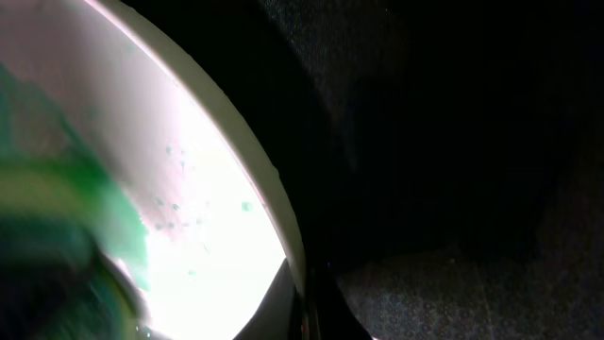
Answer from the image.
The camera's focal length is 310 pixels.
Report the depth value at the spot at pixel (111, 175).
Around 4.9 inches.
Report the depth value at the spot at pixel (65, 155).
Around 5.0 inches.
Report the depth value at the spot at pixel (99, 309).
Around 5.6 inches.
Report the depth value at the spot at pixel (60, 15).
Around 3.8 inches.
Report the depth value at the spot at pixel (199, 257).
Around 4.9 inches.
Report the depth value at the spot at pixel (231, 166).
Around 3.9 inches.
Checking: how far is the spot at pixel (32, 95) from my camera right now?
Depth: 4.7 inches.
